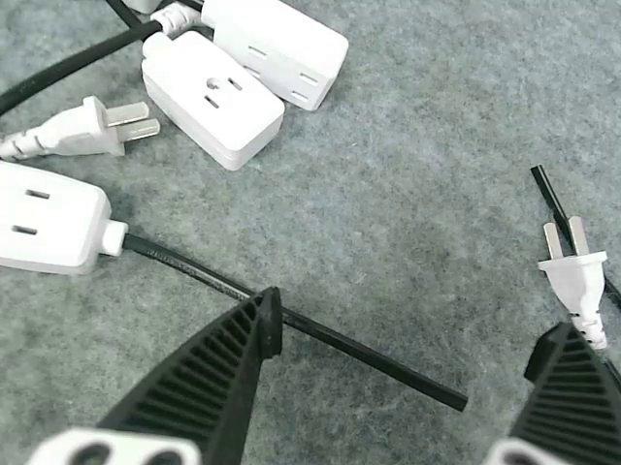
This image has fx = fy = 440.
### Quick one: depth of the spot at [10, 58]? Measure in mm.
171

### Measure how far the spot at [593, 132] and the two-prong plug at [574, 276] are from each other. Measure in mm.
96

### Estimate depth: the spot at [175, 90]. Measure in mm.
160

